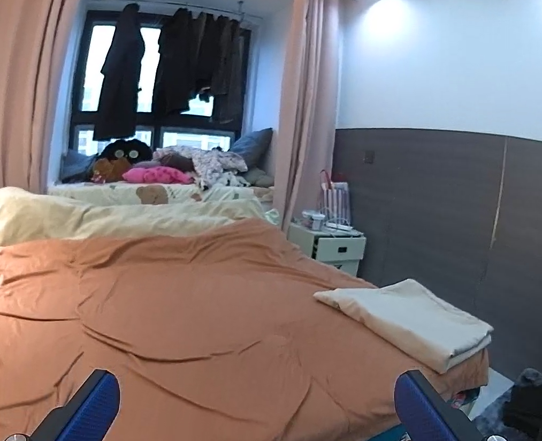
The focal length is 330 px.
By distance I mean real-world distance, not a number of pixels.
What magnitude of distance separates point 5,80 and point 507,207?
259.6cm

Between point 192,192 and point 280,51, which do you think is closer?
point 192,192

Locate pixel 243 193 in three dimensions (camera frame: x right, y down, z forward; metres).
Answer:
(-0.183, -0.182, 2.233)

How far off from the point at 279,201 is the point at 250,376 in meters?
1.746

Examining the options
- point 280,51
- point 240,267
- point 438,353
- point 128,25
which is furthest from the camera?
point 280,51

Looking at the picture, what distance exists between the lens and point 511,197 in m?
1.295

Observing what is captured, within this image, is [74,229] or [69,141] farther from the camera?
[69,141]

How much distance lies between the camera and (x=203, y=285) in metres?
0.913

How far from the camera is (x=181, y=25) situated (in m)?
2.105

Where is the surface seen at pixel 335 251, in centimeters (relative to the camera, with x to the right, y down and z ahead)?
(39.7, 18.6, 201.0)

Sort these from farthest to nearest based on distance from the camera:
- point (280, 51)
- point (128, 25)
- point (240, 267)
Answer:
point (280, 51) > point (128, 25) > point (240, 267)

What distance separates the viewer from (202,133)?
8.999 feet

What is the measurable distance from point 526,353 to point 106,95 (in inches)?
112.50

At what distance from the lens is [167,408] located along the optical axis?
40.6 cm

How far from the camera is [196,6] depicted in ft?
7.185

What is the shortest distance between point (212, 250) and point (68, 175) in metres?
1.463

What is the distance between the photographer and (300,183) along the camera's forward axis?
2173 mm

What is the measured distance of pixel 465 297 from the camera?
1.484m

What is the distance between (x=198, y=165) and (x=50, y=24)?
4.331 ft

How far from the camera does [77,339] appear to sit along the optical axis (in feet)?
1.764

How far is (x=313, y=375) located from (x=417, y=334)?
0.266 m

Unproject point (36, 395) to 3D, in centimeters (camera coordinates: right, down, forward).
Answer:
(-35.9, 25.1, 35.5)

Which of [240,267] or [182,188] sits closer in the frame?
[240,267]
